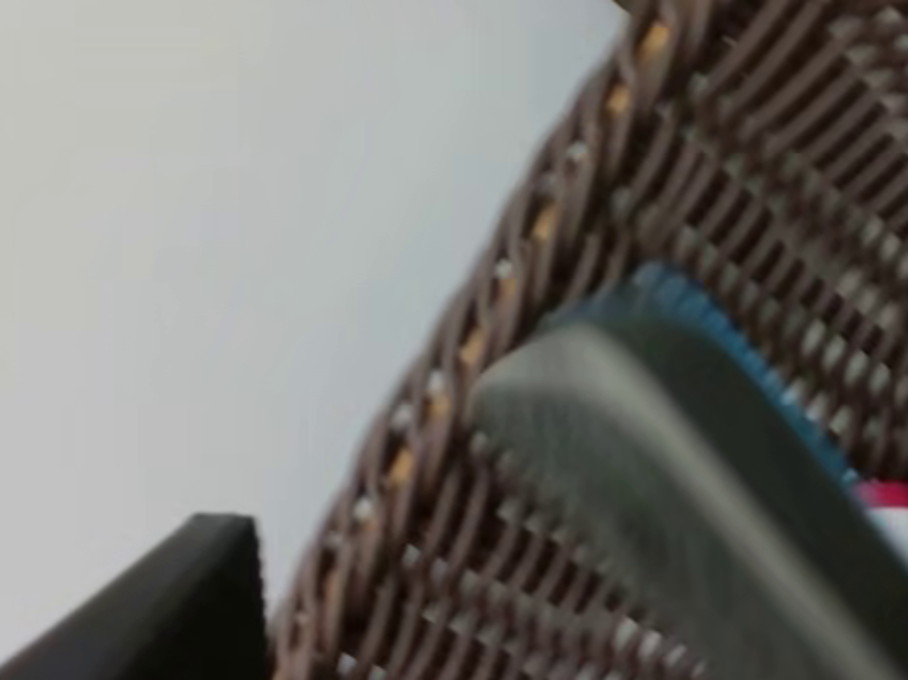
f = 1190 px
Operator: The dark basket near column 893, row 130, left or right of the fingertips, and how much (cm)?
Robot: Right by 5.1 cm.
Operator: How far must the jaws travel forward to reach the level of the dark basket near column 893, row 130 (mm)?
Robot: 100 mm.
